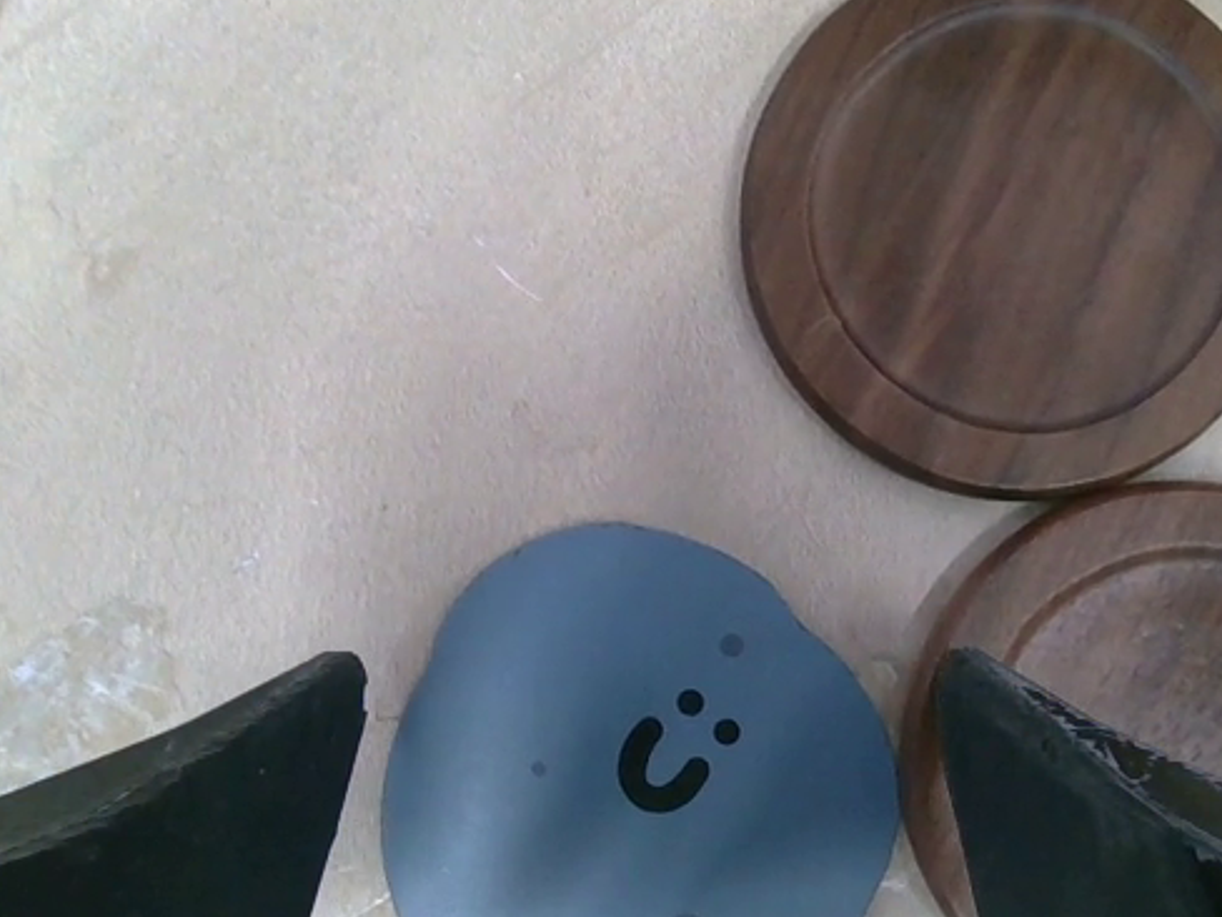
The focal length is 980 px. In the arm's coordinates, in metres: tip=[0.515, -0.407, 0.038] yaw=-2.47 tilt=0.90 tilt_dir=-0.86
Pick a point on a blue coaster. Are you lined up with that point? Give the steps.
Blue coaster: pixel (642, 813)
Where the gripper would land if lowered straight down: (653, 666)
Gap right in the picture ≈ -0.001 m
Gap up in the picture ≈ -0.024 m
Picture right, in the arm's axes = (cos(yaw), sin(yaw)) = (cos(-2.47), sin(-2.47)) = (-0.783, -0.622)
Picture up, in the arm's axes = (-sin(yaw), cos(yaw)) = (0.622, -0.783)
Move = gap right × picture right + gap up × picture up = -0.001 × (-0.783, -0.622) + (-0.024) × (0.622, -0.783) = (-0.014, 0.019) m
New position = tip + move = (0.515, -0.407) + (-0.014, 0.019) = (0.501, -0.388) m
Length of the move = √((-0.014)² + 0.019²) = 0.024 m
Lined up (within 0.02 m)? 0.024 ≥ 0.02, so no
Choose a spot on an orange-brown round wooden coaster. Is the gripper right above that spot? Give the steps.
Orange-brown round wooden coaster: pixel (1020, 214)
Where the gripper would land if lowered straight down: (653, 666)
Gap right in the picture ≈ 0.059 m
Gap up in the picture ≈ 0.073 m
Picture right, in the arm's axes = (cos(yaw), sin(yaw)) = (cos(-2.47), sin(-2.47)) = (-0.783, -0.622)
Picture up, in the arm's axes = (-sin(yaw), cos(yaw)) = (0.622, -0.783)
Move = gap right × picture right + gap up × picture up = 0.059 × (-0.783, -0.622) + 0.073 × (0.622, -0.783) = (-0.001, -0.094) m
New position = tip + move = (0.515, -0.407) + (-0.001, -0.094) = (0.514, -0.501) m
Length of the move = √((-0.001)² + (-0.094)²) = 0.094 m
Lined up (within 0.02 m)? 0.094 ≥ 0.02, so no
